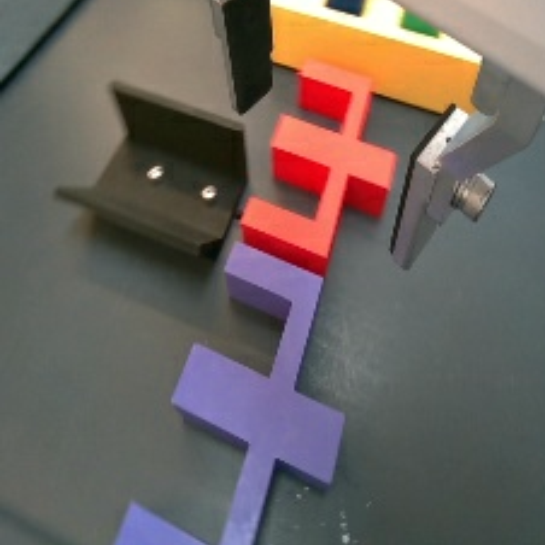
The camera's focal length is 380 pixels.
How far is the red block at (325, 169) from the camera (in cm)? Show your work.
Physical size ~ 9.7 cm
Edge pixels: (273, 150), (386, 192)
Size in the image = sqrt((386 - 273)**2 + (192 - 150)**2) = 121 px
Distance = focal length * physical size / size in the image = 380 * 9.7 / 121 = 30.5 cm
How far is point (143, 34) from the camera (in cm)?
41.7
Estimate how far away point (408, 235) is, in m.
0.123
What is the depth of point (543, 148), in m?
0.364
